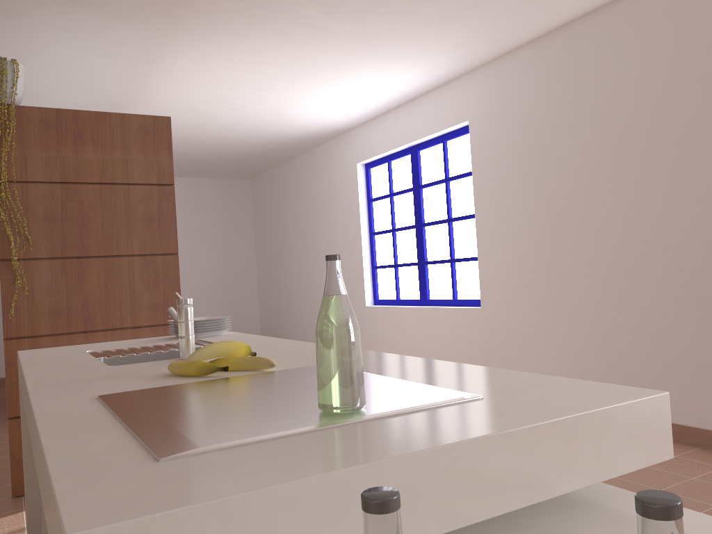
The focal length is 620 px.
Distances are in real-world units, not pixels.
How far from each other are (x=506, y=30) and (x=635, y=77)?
2.85 ft

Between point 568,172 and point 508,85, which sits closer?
point 568,172

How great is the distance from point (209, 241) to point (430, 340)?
427cm

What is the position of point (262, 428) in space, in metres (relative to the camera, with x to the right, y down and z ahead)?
(-0.13, 0.22, 0.83)

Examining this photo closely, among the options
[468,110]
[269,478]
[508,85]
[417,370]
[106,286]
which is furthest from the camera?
[468,110]

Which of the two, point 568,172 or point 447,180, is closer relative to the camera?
point 568,172

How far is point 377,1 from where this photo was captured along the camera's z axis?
11.0ft

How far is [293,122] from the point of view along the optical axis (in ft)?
19.1

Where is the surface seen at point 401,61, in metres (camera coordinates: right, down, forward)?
(0.32, -1.45, 4.34)

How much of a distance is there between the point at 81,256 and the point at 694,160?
3265mm

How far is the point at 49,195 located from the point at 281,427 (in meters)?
2.91

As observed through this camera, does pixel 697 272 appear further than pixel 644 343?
No

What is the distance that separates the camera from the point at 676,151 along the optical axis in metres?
3.28

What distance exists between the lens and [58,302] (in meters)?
3.24

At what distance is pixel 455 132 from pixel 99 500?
15.4ft

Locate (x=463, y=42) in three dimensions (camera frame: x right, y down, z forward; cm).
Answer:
(71, -148, 406)

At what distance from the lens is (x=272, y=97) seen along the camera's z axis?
16.4 feet

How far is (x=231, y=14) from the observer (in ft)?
11.2

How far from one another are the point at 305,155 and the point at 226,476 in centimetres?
675

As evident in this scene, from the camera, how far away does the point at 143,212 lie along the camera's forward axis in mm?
3476

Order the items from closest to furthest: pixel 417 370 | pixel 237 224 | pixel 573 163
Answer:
pixel 417 370
pixel 573 163
pixel 237 224

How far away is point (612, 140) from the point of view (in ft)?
11.9

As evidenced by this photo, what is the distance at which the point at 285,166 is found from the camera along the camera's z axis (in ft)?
25.4
